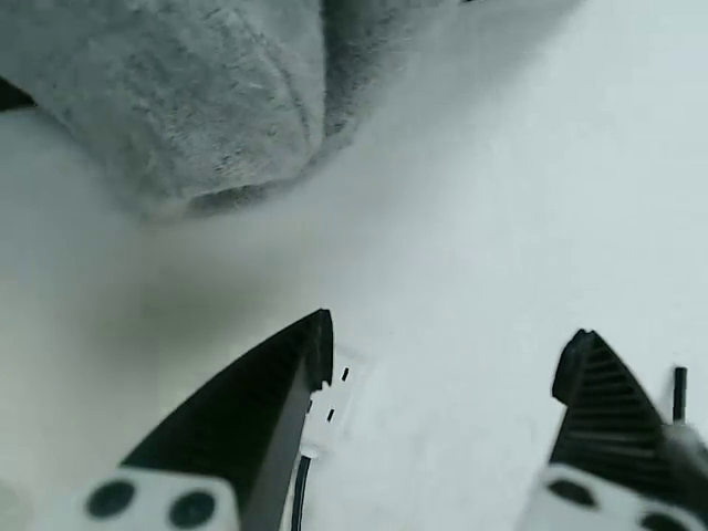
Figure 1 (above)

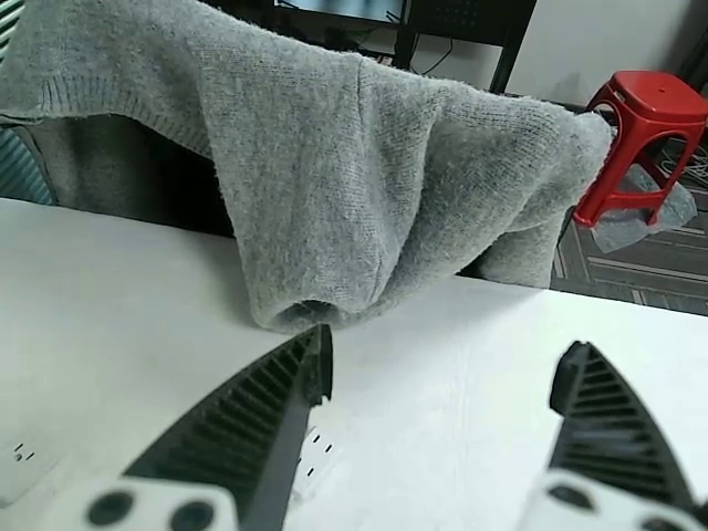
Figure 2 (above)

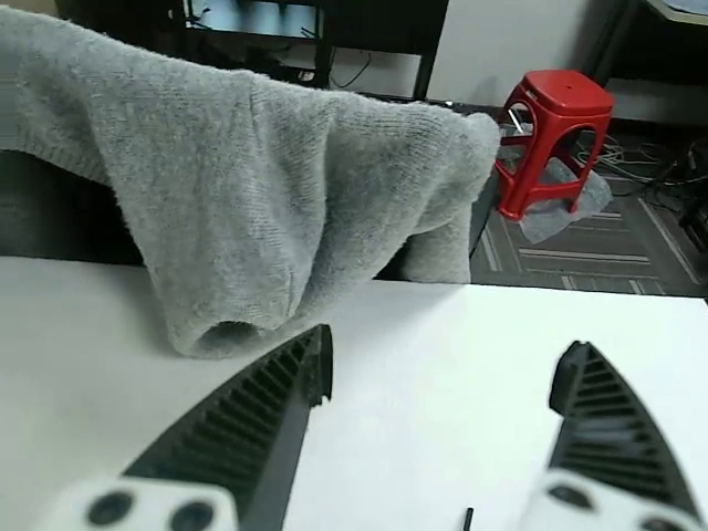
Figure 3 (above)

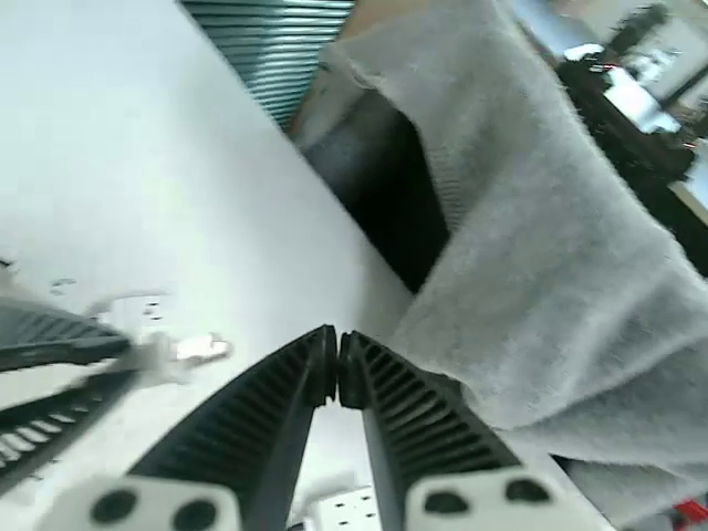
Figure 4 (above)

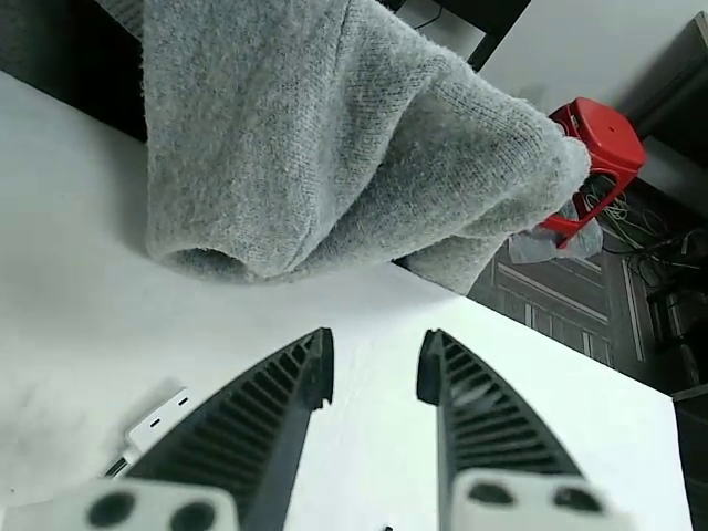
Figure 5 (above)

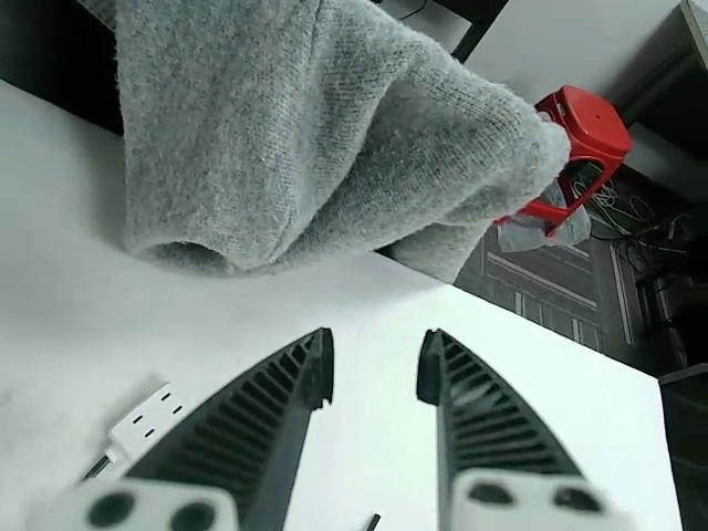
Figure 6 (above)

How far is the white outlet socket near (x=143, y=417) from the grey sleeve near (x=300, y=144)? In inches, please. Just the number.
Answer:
8.9
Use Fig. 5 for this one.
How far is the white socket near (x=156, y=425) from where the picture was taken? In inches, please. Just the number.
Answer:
14.0
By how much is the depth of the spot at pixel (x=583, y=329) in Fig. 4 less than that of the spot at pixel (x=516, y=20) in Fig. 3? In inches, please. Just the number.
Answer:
57.1
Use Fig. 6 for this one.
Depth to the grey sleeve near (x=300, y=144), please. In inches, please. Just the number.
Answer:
10.4
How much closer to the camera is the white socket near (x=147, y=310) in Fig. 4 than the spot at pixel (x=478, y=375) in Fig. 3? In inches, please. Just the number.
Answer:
4.5
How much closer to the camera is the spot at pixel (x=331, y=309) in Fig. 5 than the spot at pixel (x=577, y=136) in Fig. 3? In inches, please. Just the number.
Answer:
51.9
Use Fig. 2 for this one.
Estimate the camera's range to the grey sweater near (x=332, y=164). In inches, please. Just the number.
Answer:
12.5
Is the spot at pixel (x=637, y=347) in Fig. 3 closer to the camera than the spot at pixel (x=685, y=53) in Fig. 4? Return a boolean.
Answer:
true
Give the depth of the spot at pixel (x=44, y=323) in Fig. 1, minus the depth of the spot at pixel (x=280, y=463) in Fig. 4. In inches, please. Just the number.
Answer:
9.8
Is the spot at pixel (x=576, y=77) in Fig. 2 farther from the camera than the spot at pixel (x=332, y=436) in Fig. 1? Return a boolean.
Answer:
true
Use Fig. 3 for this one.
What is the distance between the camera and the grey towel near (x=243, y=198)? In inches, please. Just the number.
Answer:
12.6
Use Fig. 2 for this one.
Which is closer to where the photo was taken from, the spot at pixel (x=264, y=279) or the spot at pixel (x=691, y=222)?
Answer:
spot at pixel (x=264, y=279)
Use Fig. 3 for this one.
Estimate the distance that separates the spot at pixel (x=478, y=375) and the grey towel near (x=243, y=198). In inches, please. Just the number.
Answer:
11.4
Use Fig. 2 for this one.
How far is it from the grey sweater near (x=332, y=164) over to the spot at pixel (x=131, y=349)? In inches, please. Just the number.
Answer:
9.1
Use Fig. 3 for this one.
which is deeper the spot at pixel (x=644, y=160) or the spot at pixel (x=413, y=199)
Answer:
spot at pixel (x=644, y=160)
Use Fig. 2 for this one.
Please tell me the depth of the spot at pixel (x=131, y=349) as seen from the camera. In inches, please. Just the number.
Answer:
16.1
